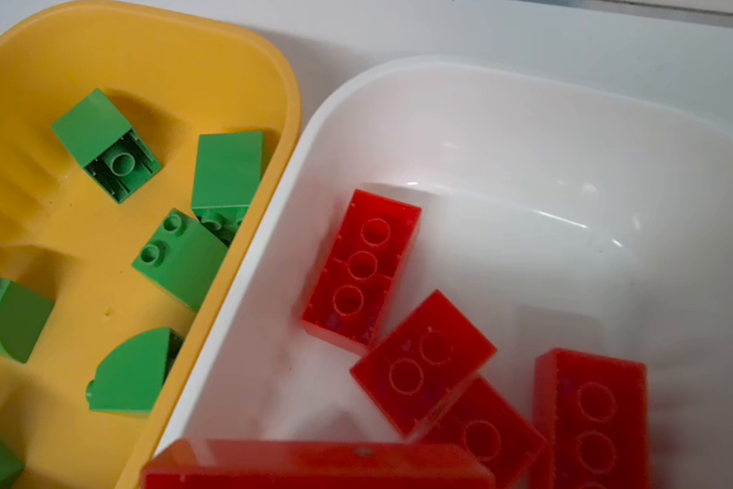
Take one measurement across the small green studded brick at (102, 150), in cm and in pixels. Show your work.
True size ~ 3.1 cm
Endpoints: (83, 167), (132, 126)
Size in pixels = sqrt((132 - 83)**2 + (167 - 126)**2) = 64 px
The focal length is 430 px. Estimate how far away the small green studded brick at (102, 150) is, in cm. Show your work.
Depth = focal length * true size / size in pixels = 430 * 3.1 / 64 = 20.8 cm
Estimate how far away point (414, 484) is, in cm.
7.1
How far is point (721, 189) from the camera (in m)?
0.144
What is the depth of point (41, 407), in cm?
20.3
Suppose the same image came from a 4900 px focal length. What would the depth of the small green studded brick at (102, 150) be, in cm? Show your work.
Depth = focal length * true size / size in pixels = 4900 * 3.1 / 64 = 237.3 cm
